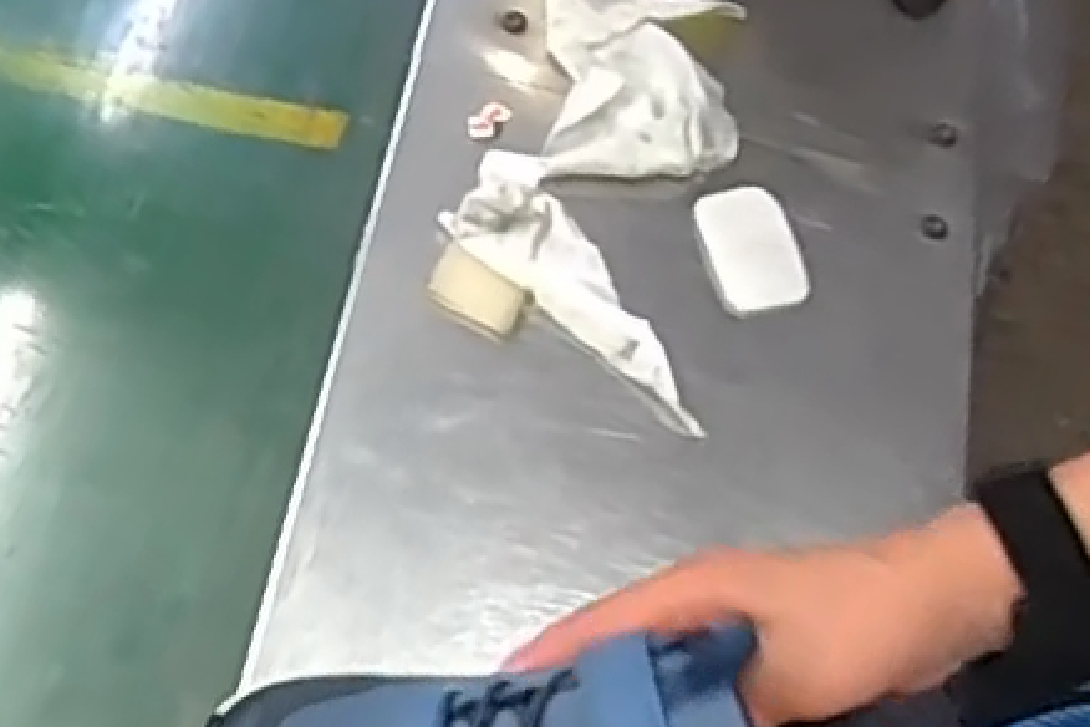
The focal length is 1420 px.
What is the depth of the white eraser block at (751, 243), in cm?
62.8
